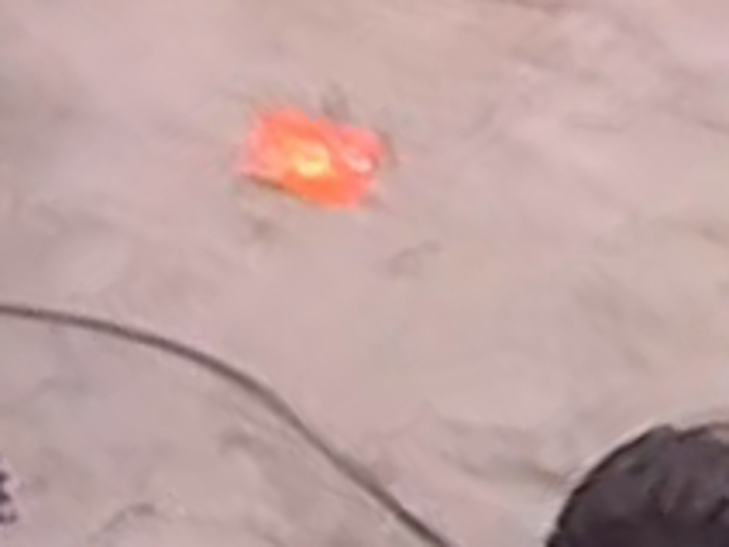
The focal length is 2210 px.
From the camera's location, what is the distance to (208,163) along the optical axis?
1.22m

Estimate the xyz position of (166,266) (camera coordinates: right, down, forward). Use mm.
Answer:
(-107, -4, 1190)

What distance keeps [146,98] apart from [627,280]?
28.8 centimetres

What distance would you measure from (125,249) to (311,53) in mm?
174

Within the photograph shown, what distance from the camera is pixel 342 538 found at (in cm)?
108.3

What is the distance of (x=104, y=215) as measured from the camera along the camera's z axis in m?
1.20

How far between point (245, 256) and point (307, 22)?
17.2cm

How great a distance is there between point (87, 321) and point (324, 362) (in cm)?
12.8

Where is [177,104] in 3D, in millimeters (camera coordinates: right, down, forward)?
(-106, -95, 1246)

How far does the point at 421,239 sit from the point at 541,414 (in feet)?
0.43

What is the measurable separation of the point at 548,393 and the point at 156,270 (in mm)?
219

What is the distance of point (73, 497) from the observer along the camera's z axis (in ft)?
3.59

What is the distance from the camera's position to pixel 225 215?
1.21 m

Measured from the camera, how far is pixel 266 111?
1246mm

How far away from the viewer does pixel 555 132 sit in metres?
1.25

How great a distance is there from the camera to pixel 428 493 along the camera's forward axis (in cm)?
110.6

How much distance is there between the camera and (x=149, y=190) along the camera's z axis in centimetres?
121.3

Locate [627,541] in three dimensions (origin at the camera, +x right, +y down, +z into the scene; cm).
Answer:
(8.8, 9.1, 76.3)
